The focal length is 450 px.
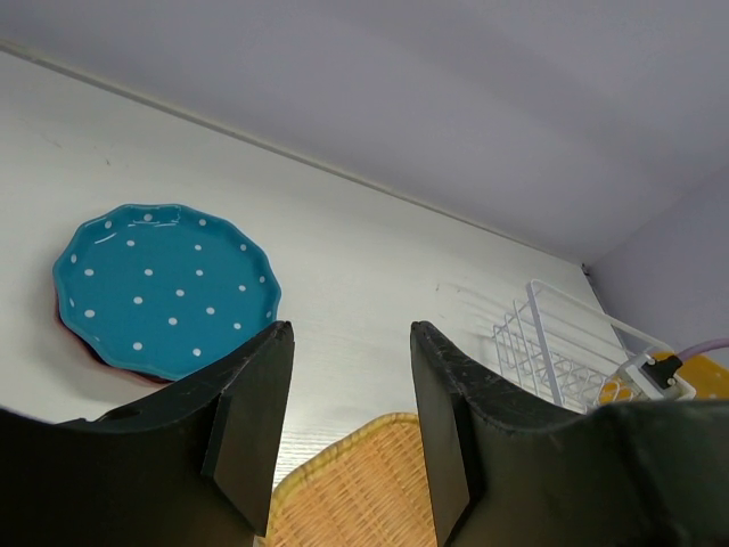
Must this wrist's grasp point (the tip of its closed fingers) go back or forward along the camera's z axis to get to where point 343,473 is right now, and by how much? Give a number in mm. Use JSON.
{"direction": "forward", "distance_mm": 247}

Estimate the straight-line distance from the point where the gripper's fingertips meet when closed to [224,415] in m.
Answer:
0.07

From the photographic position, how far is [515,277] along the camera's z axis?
819 millimetres

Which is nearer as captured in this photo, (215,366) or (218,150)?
(215,366)

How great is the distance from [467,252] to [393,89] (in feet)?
0.98

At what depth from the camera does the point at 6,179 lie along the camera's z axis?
1.405 ft

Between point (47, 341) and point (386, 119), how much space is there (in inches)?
21.71

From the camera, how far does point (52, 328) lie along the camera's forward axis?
36.7cm

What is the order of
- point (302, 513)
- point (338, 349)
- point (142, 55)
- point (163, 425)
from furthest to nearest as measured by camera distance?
point (142, 55)
point (338, 349)
point (302, 513)
point (163, 425)

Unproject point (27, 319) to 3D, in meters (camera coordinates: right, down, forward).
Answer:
(-0.278, 0.033, 0.361)

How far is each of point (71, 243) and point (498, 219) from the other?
74.8 cm

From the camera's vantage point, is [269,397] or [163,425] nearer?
[163,425]

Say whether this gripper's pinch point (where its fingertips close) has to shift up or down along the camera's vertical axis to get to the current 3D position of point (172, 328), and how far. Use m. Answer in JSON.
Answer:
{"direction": "down", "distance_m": 0.027}

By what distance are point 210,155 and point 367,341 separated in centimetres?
33.1

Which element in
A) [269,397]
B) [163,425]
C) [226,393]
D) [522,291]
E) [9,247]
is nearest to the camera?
[163,425]

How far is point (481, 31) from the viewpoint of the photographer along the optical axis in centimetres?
62.2

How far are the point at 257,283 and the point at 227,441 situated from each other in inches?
15.57

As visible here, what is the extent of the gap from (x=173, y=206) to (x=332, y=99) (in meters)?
0.33

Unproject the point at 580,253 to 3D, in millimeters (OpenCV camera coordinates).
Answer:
(486, -60, 1013)

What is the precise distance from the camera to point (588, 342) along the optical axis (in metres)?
0.81

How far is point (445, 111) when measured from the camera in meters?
0.71

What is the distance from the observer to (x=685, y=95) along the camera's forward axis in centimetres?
72.4

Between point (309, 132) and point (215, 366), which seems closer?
point (215, 366)

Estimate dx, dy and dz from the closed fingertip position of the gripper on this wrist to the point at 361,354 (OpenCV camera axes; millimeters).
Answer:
(-1, 71, 370)

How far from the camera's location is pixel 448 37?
0.62 meters

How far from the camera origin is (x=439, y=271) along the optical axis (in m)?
0.71

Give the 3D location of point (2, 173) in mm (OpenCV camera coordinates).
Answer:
(-355, -103, 430)
